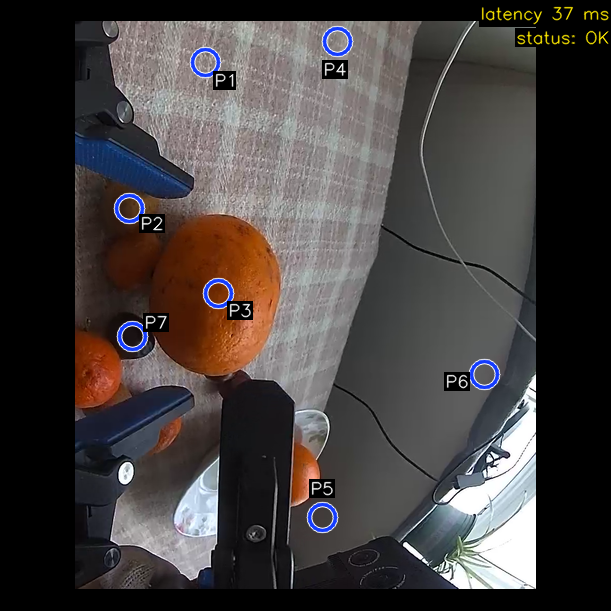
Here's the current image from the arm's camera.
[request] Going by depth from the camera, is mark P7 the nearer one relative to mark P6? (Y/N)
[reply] Y
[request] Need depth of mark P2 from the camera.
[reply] 10.7 cm or so.
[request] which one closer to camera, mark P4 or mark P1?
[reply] Mark P1, by the look of it.
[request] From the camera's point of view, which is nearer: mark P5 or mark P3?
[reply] Going with mark P3.
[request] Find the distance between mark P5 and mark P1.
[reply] That's roughly 78.7 cm.
